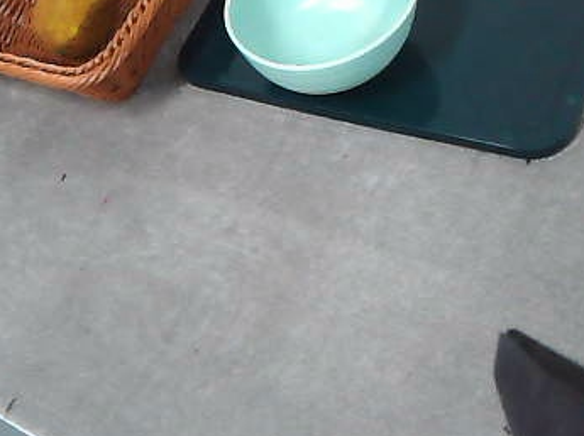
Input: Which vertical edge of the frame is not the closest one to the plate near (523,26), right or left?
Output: left
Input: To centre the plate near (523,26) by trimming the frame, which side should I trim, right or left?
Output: left
